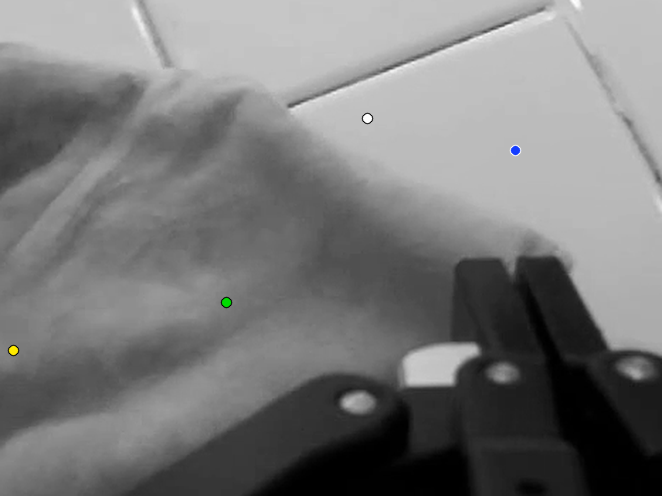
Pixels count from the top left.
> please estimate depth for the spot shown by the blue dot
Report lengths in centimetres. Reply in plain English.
The estimated depth of the spot shown by the blue dot from the camera is 28.9 cm.
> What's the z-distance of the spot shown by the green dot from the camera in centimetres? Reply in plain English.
Judging by eye, the spot shown by the green dot is 23.5 cm from the camera.
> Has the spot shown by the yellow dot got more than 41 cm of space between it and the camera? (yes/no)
no
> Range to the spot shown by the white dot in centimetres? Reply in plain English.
The camera is separated from the spot shown by the white dot by 28.9 cm.
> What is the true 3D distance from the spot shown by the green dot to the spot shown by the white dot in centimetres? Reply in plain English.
A string stretched from the spot shown by the green dot to the spot shown by the white dot would measure 8.0 cm.
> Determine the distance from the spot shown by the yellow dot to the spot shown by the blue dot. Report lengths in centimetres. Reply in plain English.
Measured in 3D, the distance from the spot shown by the yellow dot to the spot shown by the blue dot is 14.4 cm.
